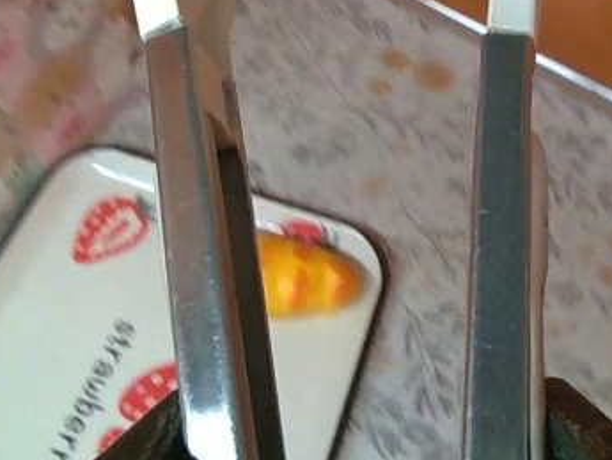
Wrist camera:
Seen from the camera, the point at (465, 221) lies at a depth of 21.4 in.
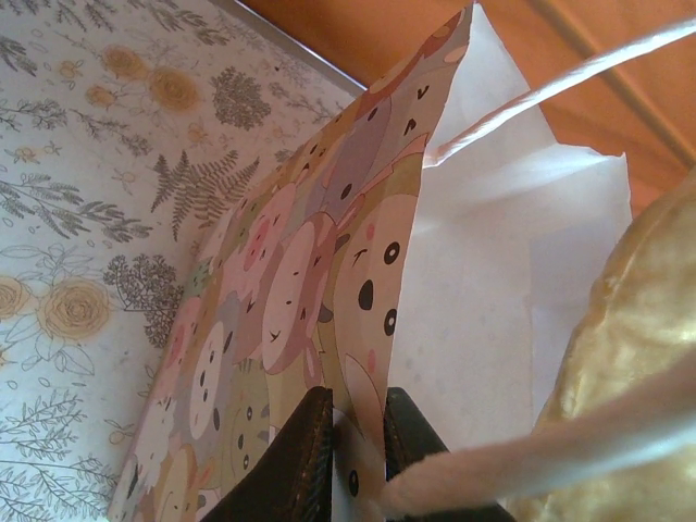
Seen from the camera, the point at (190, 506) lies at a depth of 6.5 in.
